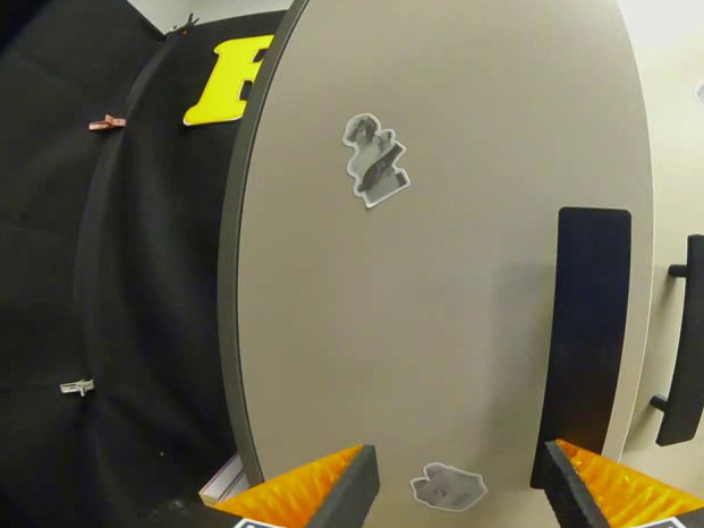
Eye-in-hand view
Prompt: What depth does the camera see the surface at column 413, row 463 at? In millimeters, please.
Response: 173mm.

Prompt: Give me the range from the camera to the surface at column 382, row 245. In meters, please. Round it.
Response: 0.19m.

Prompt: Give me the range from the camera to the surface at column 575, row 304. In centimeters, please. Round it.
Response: 12cm.

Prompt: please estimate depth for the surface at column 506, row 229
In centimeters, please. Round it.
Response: 16cm.

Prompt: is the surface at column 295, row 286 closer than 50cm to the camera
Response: Yes.

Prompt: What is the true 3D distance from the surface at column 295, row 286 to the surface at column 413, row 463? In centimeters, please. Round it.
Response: 14cm.

